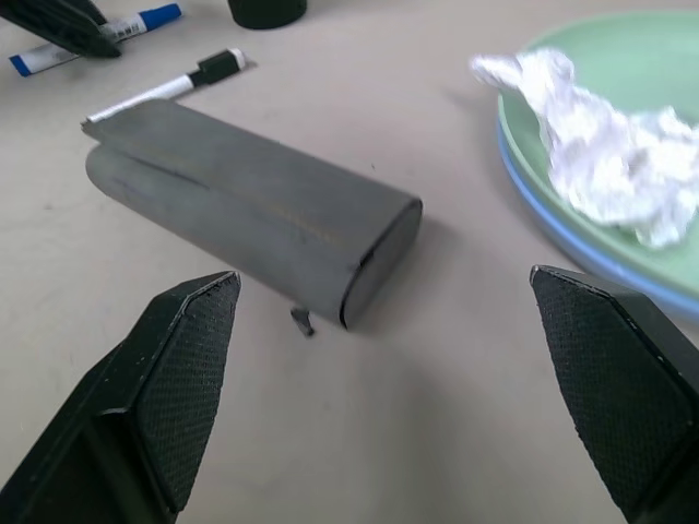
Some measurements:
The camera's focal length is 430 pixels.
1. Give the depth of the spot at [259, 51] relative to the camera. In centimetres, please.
About 31.2cm.
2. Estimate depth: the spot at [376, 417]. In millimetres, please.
I'd say 147mm.
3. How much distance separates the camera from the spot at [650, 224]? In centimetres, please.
It's about 16.2cm away.
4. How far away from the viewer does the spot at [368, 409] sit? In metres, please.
0.149m from the camera.
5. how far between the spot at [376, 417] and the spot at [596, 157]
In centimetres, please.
I'd say 12.2cm.
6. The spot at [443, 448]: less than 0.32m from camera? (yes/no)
yes
